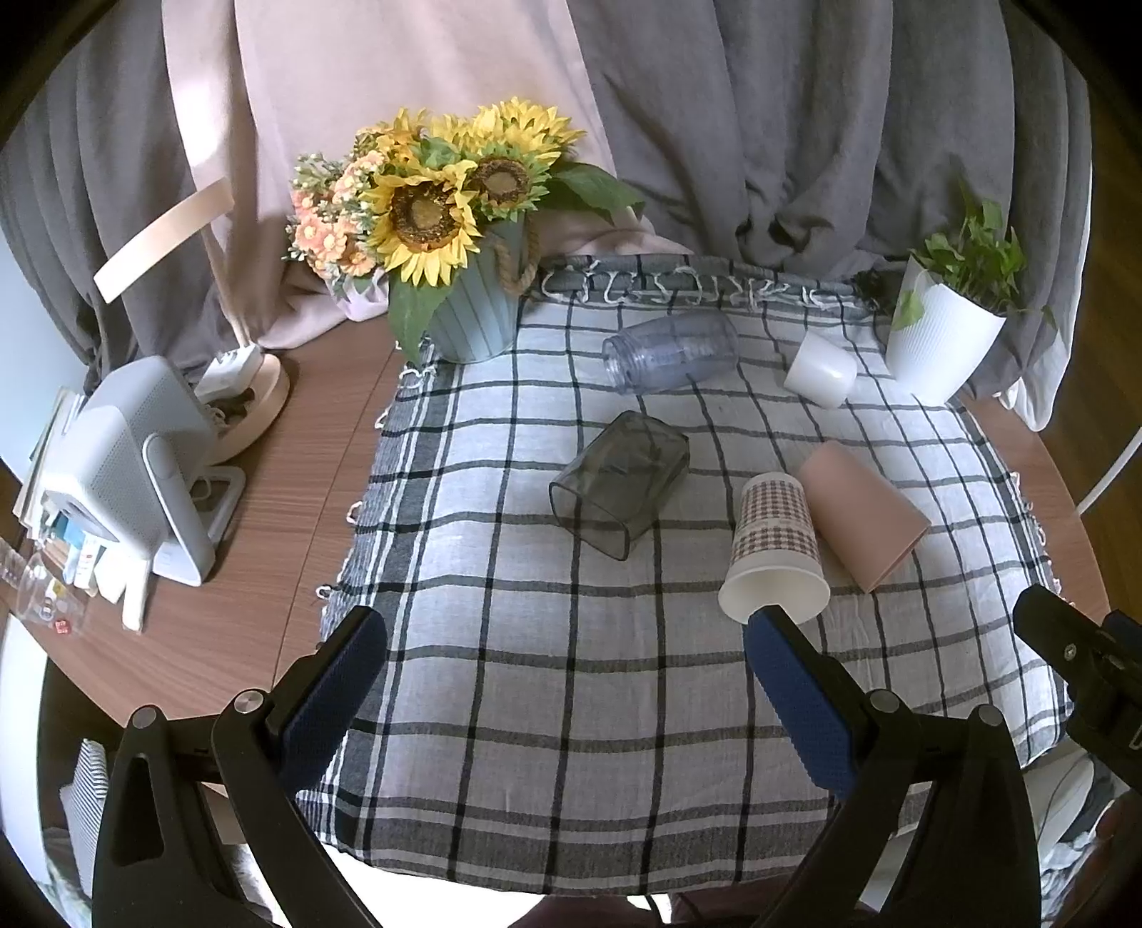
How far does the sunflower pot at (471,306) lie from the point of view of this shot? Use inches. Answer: Around 15.6 inches
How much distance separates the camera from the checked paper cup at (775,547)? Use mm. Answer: Around 242 millimetres
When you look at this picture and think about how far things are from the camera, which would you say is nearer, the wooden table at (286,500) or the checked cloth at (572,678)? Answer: The checked cloth
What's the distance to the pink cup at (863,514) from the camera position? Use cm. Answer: Around 25.7 centimetres
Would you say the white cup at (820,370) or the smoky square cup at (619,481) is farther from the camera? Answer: The white cup
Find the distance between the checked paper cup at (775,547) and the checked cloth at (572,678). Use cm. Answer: Around 15.2 centimetres
